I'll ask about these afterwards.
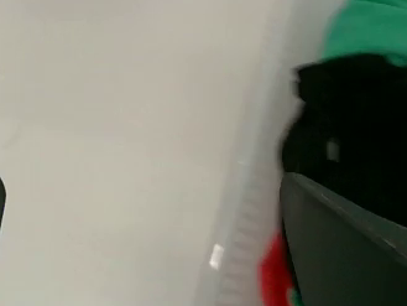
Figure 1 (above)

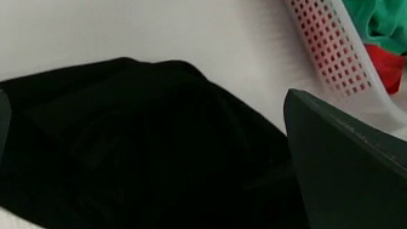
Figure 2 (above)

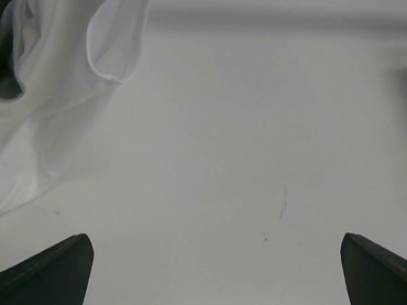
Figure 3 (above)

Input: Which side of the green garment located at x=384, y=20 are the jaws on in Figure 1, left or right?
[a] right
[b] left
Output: b
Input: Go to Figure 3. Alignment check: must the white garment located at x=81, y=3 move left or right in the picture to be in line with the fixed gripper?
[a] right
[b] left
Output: a
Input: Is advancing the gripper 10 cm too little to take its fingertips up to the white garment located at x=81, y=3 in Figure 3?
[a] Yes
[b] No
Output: a
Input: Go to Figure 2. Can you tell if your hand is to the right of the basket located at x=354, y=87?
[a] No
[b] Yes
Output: a
